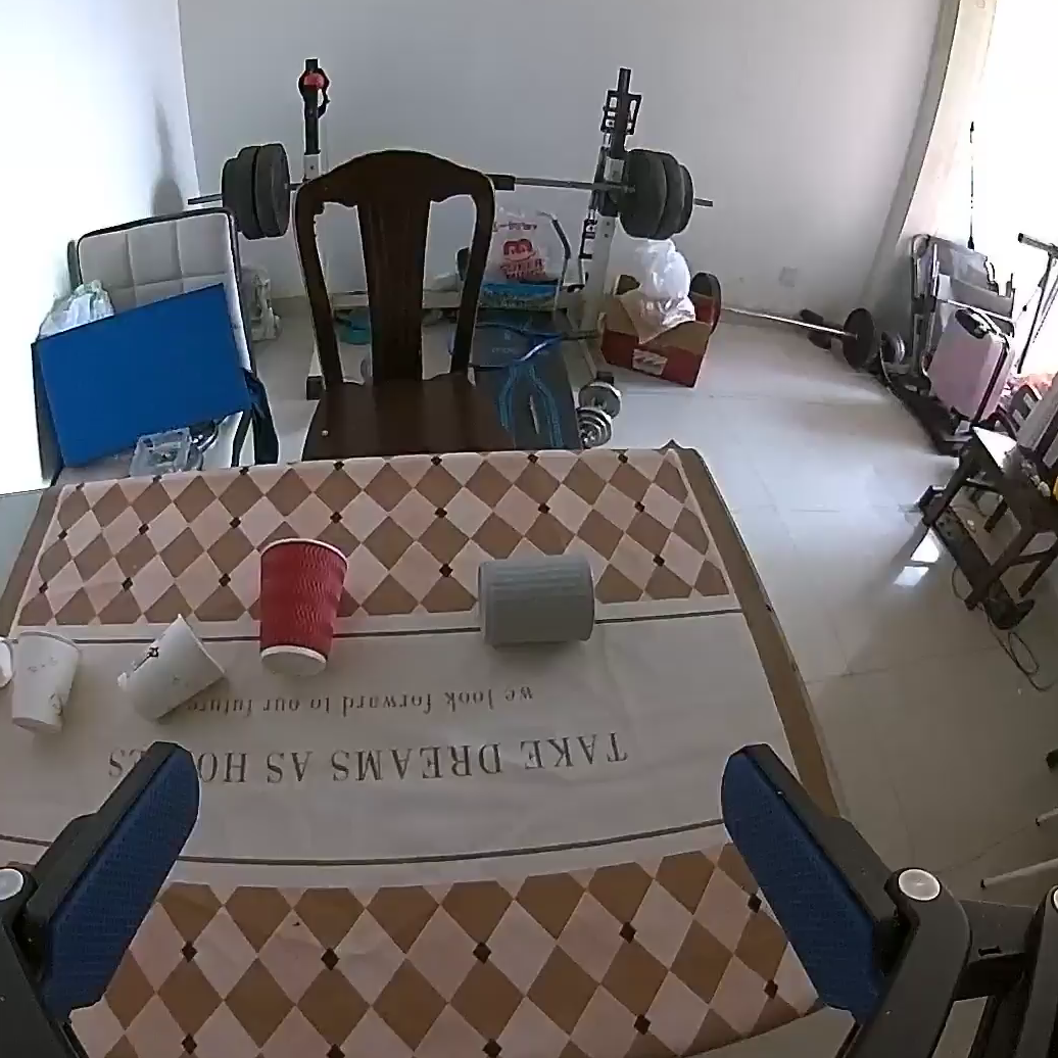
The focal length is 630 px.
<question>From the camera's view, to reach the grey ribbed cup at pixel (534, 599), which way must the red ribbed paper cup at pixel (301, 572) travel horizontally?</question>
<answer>Right.</answer>
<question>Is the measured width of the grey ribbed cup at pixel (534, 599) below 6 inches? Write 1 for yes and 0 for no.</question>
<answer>1</answer>
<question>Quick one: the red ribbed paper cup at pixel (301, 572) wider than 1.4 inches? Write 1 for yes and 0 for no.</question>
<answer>1</answer>
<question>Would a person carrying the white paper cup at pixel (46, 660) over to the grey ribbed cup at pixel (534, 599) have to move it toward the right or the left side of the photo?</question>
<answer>Right.</answer>
